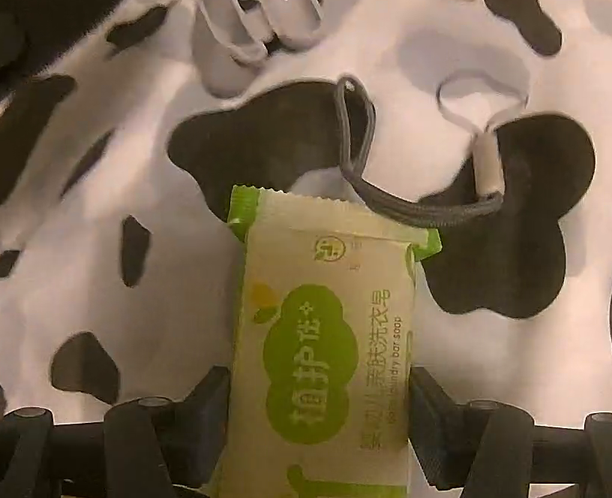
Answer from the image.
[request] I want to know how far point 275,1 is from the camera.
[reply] Approximately 26.8 cm.
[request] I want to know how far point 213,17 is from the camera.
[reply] Approximately 26.1 cm.
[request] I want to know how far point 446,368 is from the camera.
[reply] Approximately 17.5 cm.
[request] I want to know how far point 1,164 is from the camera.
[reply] Approximately 33.1 cm.
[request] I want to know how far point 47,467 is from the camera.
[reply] Approximately 7.6 cm.
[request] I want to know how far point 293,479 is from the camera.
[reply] Approximately 12.3 cm.
